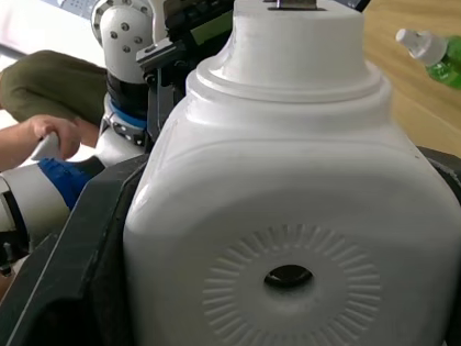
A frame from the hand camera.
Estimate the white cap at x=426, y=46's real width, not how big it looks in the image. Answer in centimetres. Roughly 2.5 cm.
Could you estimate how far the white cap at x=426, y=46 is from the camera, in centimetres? It's 36.7 cm away.
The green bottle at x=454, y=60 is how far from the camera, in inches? Looks like 14.9 in.
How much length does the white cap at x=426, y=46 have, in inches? My estimate is 1.7 in.
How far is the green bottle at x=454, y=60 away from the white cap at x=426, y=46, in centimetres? I get 3.5 cm.
